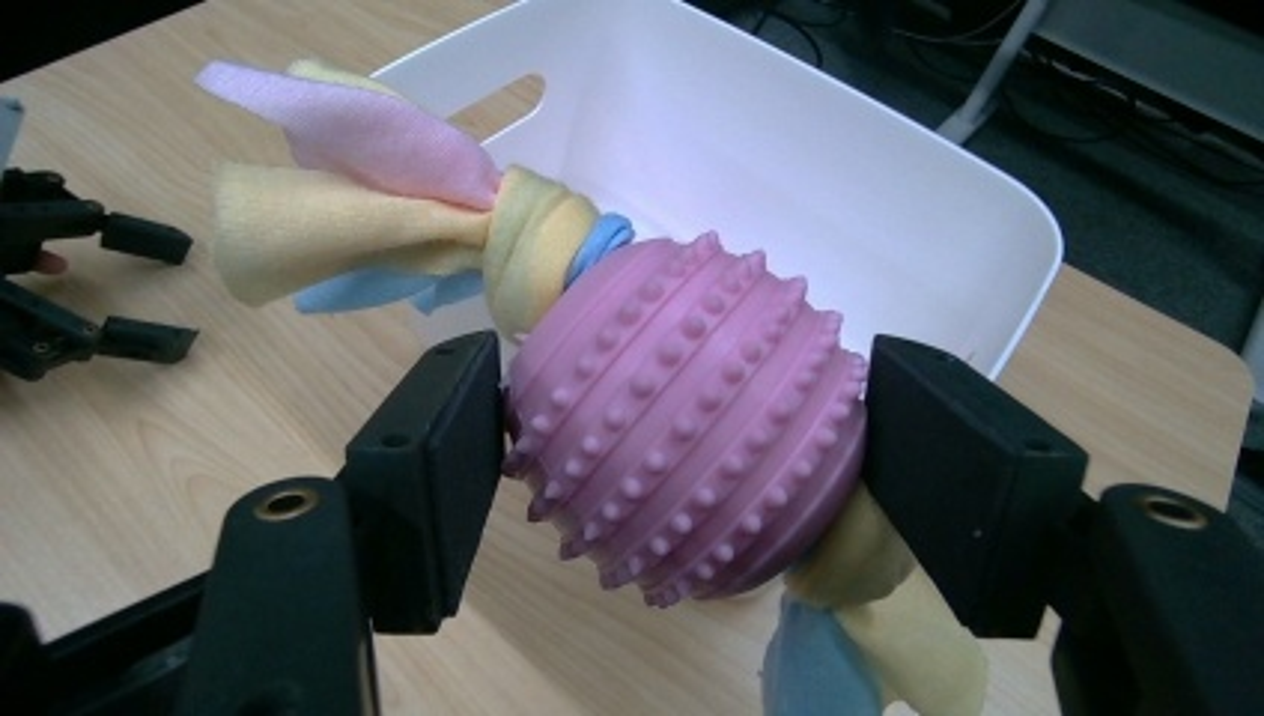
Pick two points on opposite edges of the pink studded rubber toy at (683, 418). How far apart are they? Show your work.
Real size: about 5.0 cm
Edge pixels: (552, 308), (819, 532)
Size in pixels = sqrt((819 - 552)^2 + (532 - 308)^2) = 349 px
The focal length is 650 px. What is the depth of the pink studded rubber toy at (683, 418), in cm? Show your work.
Distance from the camera = focal length * real size / size in pixels = 650 * 5.0 / 349 = 9.3 cm
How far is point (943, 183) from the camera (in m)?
0.283
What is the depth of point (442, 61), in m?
0.283
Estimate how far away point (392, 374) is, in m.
0.356
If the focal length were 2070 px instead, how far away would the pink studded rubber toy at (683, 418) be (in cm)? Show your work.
Distance from the camera = focal length * real size / size in pixels = 2070 * 5.0 / 349 = 29.7 cm
